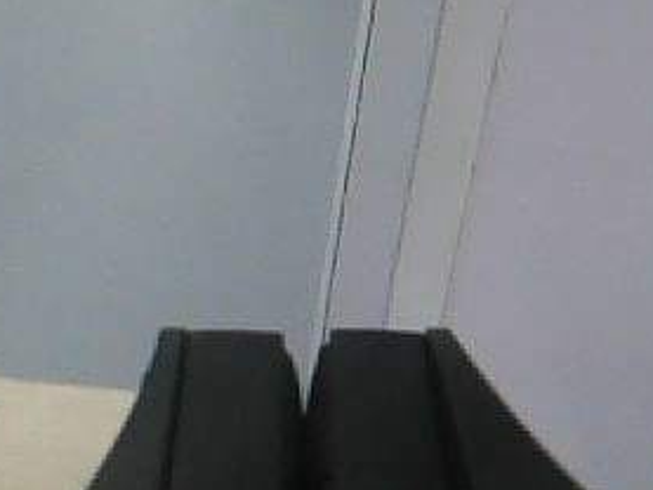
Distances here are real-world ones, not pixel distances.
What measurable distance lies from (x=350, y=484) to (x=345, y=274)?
0.531m

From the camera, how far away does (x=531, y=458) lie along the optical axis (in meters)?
0.094

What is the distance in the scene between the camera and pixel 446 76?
562 millimetres

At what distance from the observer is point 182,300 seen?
1609 mm

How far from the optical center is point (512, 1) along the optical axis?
53.9 centimetres

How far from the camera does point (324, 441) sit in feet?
0.316

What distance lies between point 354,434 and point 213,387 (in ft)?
0.044

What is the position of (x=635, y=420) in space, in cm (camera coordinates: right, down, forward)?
(17.6, 9.9, 68.9)

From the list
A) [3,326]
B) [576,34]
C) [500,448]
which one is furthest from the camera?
[3,326]

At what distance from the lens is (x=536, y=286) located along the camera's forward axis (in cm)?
63.7

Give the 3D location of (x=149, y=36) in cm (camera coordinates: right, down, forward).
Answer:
(-34.5, -40.4, 223.5)

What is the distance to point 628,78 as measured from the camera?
1.849 ft

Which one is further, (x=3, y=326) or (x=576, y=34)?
(x=3, y=326)

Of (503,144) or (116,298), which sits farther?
(116,298)

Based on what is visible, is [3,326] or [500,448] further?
[3,326]

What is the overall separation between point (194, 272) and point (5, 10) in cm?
95.4

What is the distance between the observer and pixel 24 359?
1.484m

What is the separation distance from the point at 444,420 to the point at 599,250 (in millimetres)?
542

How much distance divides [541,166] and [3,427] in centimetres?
94.3

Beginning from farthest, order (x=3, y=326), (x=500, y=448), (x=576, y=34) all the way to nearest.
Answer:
(x=3, y=326), (x=576, y=34), (x=500, y=448)

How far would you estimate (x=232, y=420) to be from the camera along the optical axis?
0.320ft

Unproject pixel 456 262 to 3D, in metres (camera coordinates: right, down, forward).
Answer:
(0.069, 0.009, 0.630)

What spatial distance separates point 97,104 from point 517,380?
1451 mm
